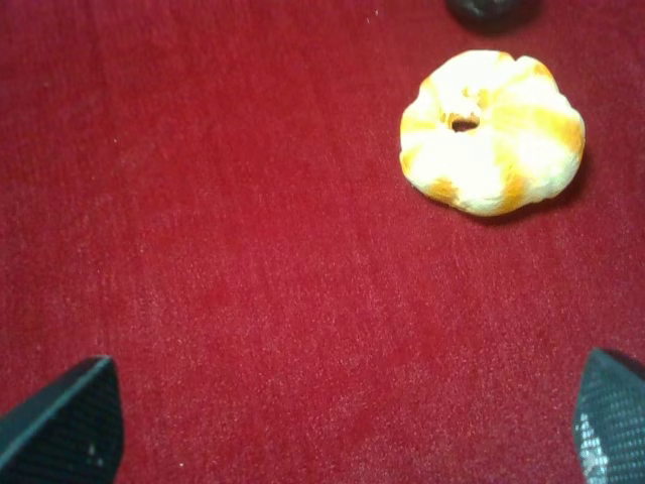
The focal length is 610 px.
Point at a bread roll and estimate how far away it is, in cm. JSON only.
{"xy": [491, 132], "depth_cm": 35.2}
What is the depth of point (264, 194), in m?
0.391
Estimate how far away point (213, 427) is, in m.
0.346
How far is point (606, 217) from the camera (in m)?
0.375
